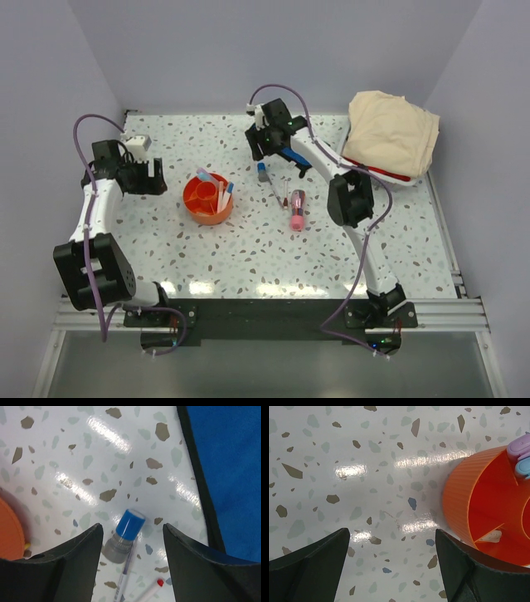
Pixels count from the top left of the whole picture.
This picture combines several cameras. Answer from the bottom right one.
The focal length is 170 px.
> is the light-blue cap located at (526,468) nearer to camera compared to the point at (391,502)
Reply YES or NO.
YES.
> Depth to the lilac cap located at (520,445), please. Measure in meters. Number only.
0.148
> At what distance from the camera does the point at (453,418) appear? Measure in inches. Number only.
10.1
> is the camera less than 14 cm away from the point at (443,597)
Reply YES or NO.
NO.
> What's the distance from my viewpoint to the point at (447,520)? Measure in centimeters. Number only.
24.7
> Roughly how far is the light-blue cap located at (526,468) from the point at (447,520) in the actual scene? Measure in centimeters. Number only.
12.2
